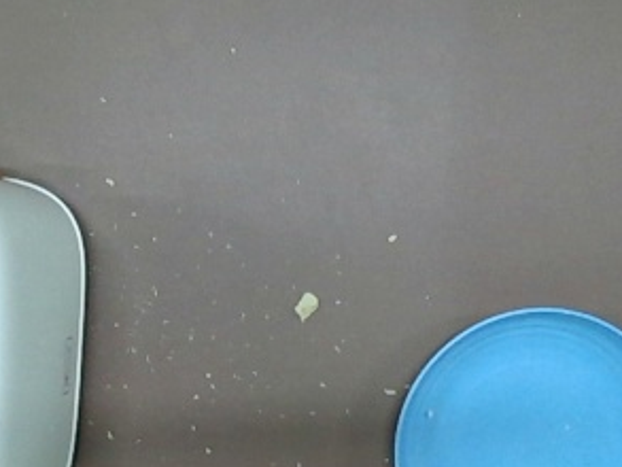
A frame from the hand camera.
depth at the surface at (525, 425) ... 564 millimeters
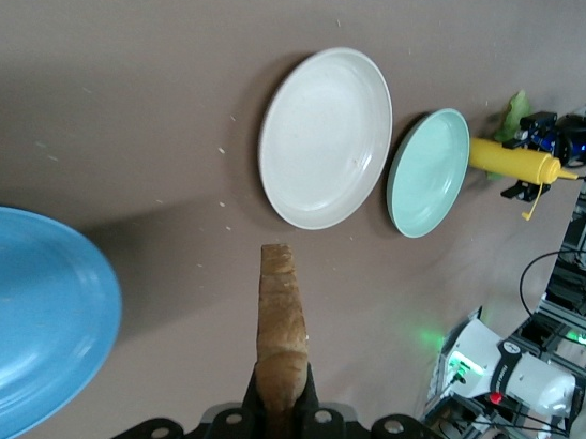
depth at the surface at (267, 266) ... 197 millimeters
